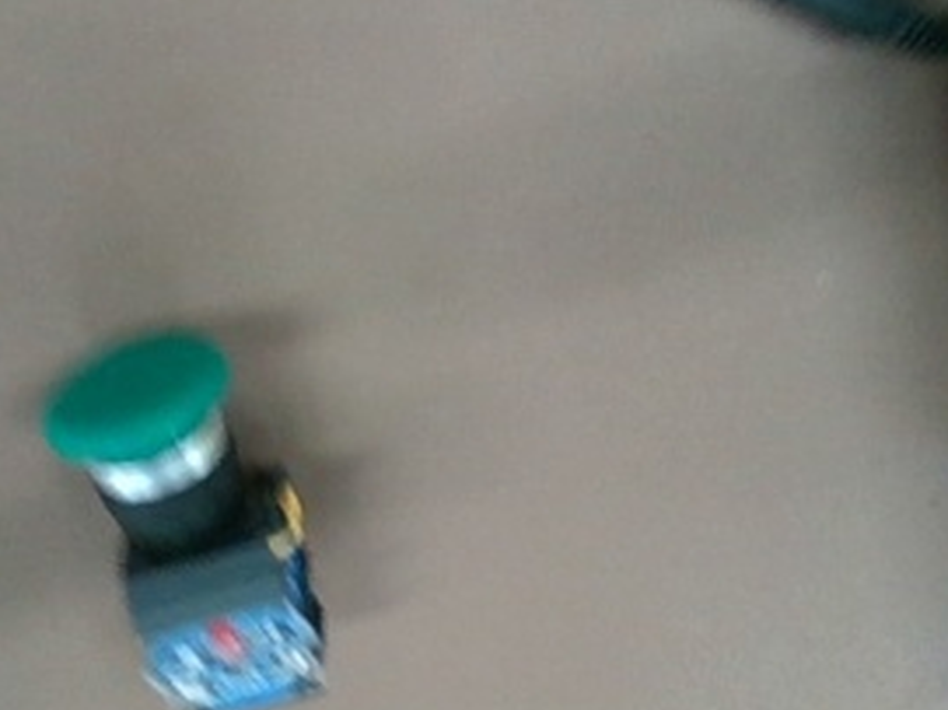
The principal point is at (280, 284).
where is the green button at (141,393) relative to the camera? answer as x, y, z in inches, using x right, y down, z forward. (-1.1, 0.8, 10.4)
